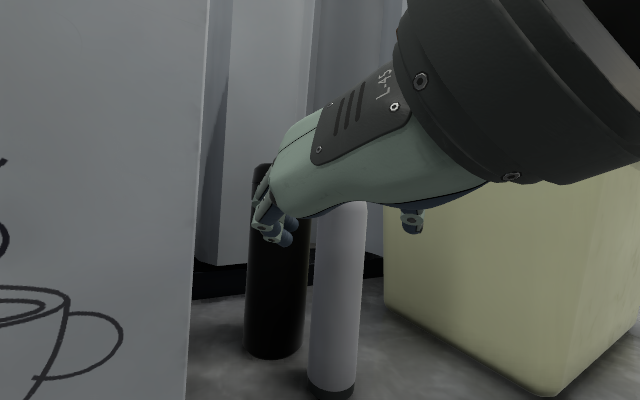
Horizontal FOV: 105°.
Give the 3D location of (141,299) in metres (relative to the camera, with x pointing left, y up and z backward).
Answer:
(0.088, -0.049, -0.121)

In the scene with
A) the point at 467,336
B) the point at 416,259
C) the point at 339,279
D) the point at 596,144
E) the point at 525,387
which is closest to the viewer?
the point at 596,144

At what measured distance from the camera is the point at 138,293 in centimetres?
12.1

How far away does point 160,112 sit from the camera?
0.399 feet

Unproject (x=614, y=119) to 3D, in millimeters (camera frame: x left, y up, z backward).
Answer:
(-49, 13, -41)

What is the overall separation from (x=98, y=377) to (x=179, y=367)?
0.110 ft

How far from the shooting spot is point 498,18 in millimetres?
39

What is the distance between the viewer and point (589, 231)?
0.22 meters

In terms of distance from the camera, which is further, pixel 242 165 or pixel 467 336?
pixel 242 165

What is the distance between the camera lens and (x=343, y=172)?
8.4 cm

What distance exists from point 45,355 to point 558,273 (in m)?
0.35

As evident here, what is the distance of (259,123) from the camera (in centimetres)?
40.5

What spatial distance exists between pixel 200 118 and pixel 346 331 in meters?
0.20

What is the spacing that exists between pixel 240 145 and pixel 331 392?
339 mm

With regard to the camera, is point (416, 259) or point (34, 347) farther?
point (416, 259)

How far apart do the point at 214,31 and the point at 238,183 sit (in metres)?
0.25

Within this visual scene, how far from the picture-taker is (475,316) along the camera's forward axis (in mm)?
280

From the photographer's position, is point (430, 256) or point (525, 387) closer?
point (525, 387)

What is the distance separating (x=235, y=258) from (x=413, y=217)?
0.32m

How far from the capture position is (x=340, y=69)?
0.60m

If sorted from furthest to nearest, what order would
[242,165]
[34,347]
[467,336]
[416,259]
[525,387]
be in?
[242,165] > [416,259] > [467,336] > [525,387] > [34,347]

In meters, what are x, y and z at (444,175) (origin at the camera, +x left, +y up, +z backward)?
(-0.033, 0.007, -0.066)

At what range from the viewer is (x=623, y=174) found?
24.6 centimetres
